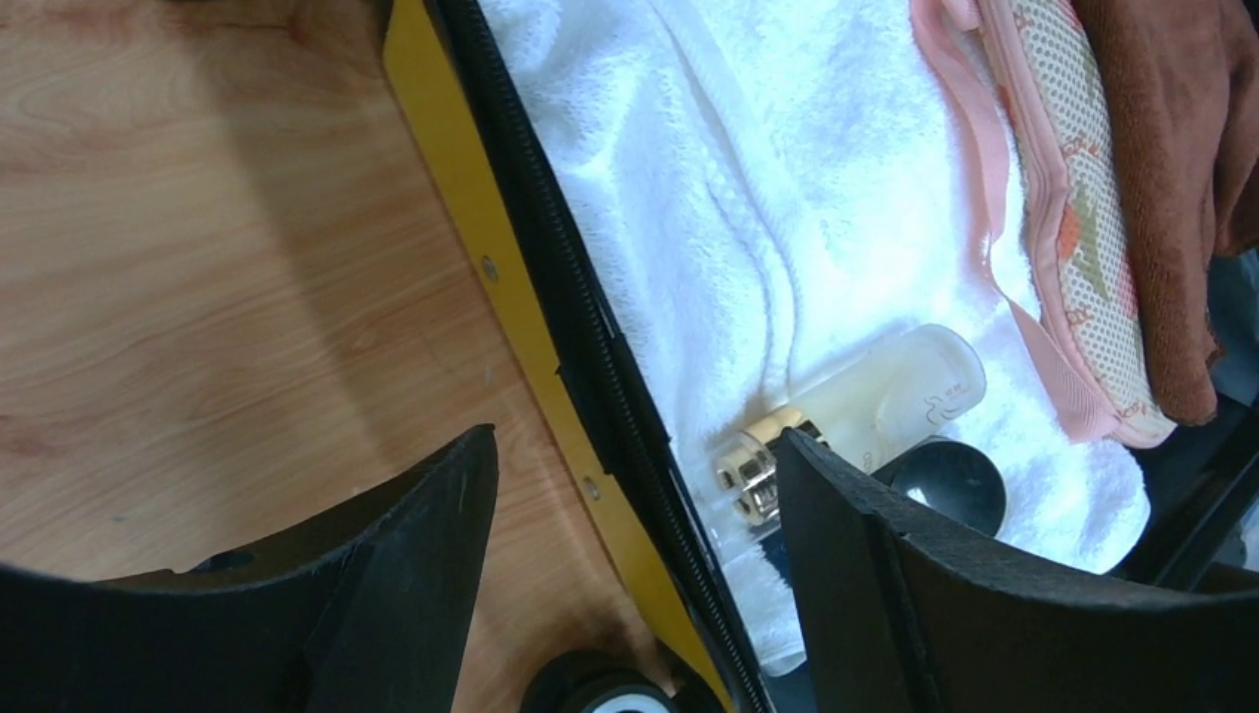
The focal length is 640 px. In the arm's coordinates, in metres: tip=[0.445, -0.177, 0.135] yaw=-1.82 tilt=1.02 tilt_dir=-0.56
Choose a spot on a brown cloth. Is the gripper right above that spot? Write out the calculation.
Brown cloth: at (1173, 45)
Spot straight below the gripper: (616, 435)
Gap right in the picture: about 0.244 m
Gap up in the picture: about 0.157 m
Picture right, in the arm's axes = (cos(yaw), sin(yaw)) = (cos(-1.82), sin(-1.82)) = (-0.247, -0.969)
Picture up, in the arm's axes = (-sin(yaw), cos(yaw)) = (0.969, -0.247)
Move = gap right * picture right + gap up * picture up = 0.244 * (-0.247, -0.969) + 0.157 * (0.969, -0.247) = (0.092, -0.275) m
New position = tip + move = (0.445, -0.177) + (0.092, -0.275) = (0.537, -0.452) m
Distance to move = sqrt(0.092^2 + (-0.275)^2) = 0.290 m
Lined up (within 0.02 m)? 0.290 >= 0.02, so no
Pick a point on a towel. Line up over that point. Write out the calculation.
Towel: at (749, 132)
Spot straight below the gripper: (616, 435)
Gap right in the picture: about 0.048 m
Gap up in the picture: about 0.090 m
Picture right, in the arm's axes = (cos(yaw), sin(yaw)) = (cos(-1.82), sin(-1.82)) = (-0.247, -0.969)
Picture up, in the arm's axes = (-sin(yaw), cos(yaw)) = (0.969, -0.247)
Move = gap right * picture right + gap up * picture up = 0.048 * (-0.247, -0.969) + 0.090 * (0.969, -0.247) = (0.075, -0.069) m
New position = tip + move = (0.445, -0.177) + (0.075, -0.069) = (0.520, -0.246) m
Distance to move = sqrt(0.075^2 + (-0.069)^2) = 0.102 m
Already lined up (within 0.02 m)? 0.102 >= 0.02, so no
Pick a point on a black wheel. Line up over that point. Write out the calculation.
Black wheel: at (584, 684)
Spot straight below the gripper: (616, 435)
Gap right in the picture: about 0.030 m (measured parallel to the ground, though from here the point appears left of the landing spot)
Gap up in the picture: about -0.102 m
Picture right, in the arm's axes = (cos(yaw), sin(yaw)) = (cos(-1.82), sin(-1.82)) = (-0.247, -0.969)
Picture up, in the arm's axes = (-sin(yaw), cos(yaw)) = (0.969, -0.247)
Move = gap right * picture right + gap up * picture up = 0.030 * (-0.247, -0.969) + (-0.102) * (0.969, -0.247) = (-0.106, -0.004) m
New position = tip + move = (0.445, -0.177) + (-0.106, -0.004) = (0.339, -0.181) m
Distance to move = sqrt((-0.106)^2 + (-0.004)^2) = 0.106 m
Already lined up (within 0.02 m)? 0.106 >= 0.02, so no
